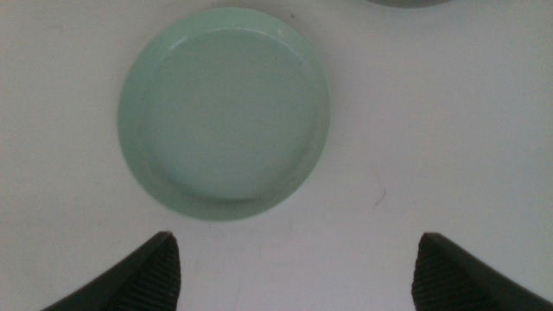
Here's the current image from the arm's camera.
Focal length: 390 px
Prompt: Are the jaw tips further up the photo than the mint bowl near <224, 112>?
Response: No.

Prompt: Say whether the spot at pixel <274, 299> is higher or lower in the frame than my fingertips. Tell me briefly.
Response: In the frame, the spot at pixel <274, 299> appears lower than the fingertips.

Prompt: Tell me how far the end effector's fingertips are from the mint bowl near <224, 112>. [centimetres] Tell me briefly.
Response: Approximately 24.9 centimeters.

